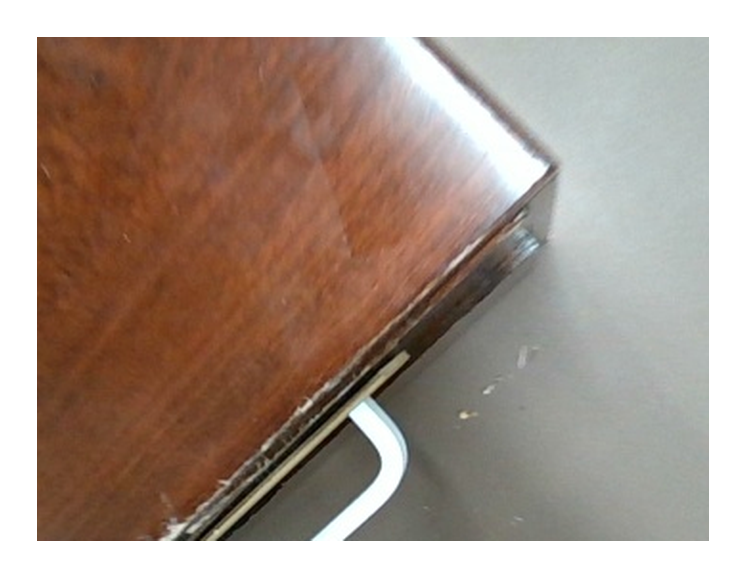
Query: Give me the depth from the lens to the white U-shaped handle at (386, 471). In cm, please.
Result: 24.8 cm
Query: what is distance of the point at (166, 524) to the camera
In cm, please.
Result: 20.6 cm
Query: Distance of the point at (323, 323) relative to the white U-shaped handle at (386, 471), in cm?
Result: 7.6 cm
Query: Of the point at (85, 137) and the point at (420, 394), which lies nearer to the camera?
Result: the point at (85, 137)
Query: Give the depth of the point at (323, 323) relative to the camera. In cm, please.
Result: 19.6 cm
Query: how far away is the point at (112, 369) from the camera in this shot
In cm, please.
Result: 21.0 cm
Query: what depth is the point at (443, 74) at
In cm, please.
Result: 19.1 cm
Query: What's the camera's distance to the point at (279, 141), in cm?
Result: 20.0 cm
